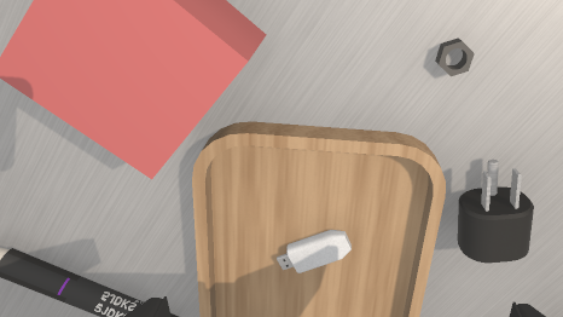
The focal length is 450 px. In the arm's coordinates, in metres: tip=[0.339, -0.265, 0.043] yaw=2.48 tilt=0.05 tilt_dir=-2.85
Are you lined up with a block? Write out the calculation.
Block: at (127, 45)
Going straight down, the gripper lands at: (336, 187)
Gap right in the image: about -0.065 m
Gap up in the image: about 0.074 m
Image right, in the arm's axes = (cos(yaw), sin(yaw)) = (cos(2.48), sin(2.48)) = (-0.789, 0.614)
Image up, in the arm's axes = (-sin(yaw), cos(yaw)) = (-0.614, -0.789)
Move = gap right * image right + gap up * image up = -0.065 * (-0.789, 0.614) + 0.074 * (-0.614, -0.789) = (0.006, -0.098) m
Goal = tip + move = (0.339, -0.265) + (0.006, -0.098) = (0.345, -0.363) m
Length of the move = sqrt(0.006^2 + (-0.098)^2) = 0.098 m
Lined up (within 0.02 m)? 0.098 >= 0.02, so no
